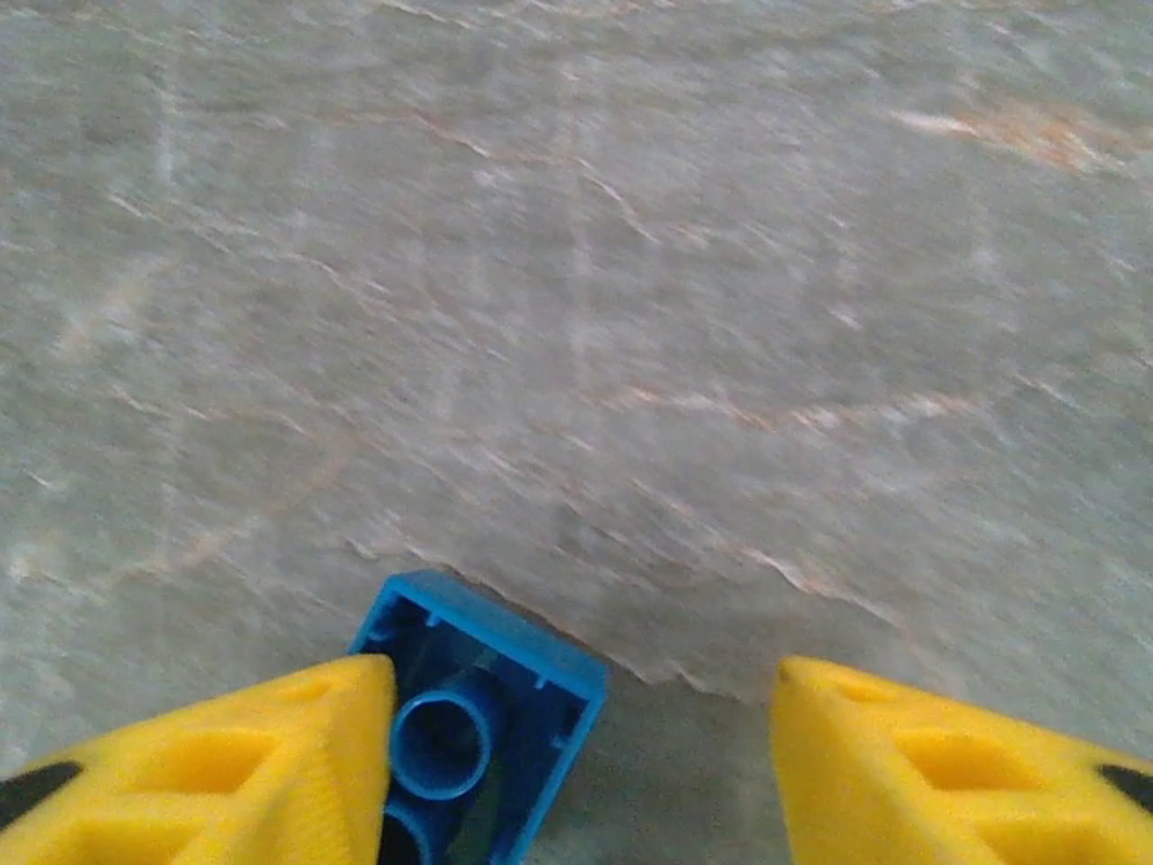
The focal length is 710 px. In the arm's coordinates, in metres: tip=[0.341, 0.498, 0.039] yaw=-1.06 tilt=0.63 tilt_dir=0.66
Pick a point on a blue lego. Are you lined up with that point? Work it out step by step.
Blue lego: pixel (498, 698)
Where the gripper would land if it went straight down: (586, 691)
Gap right in the image ≈ -0.014 m
Gap up in the image ≈ -0.002 m
Image right, in the arm's axes = (cos(yaw), sin(yaw)) = (cos(-1.06), sin(-1.06)) = (0.489, -0.872)
Image up, in the arm's axes = (-sin(yaw), cos(yaw)) = (0.872, 0.489)
Move = gap right × image right + gap up × image up = -0.014 × (0.489, -0.872) + (-0.002) × (0.872, 0.489) = (-0.009, 0.011) m
New position = tip + move = (0.341, 0.498) + (-0.009, 0.011) = (0.332, 0.509) m
Length of the move = √((-0.009)² + 0.011²) = 0.014 m
Lined up (within 0.02 m)? 0.014 < 0.02, so yes
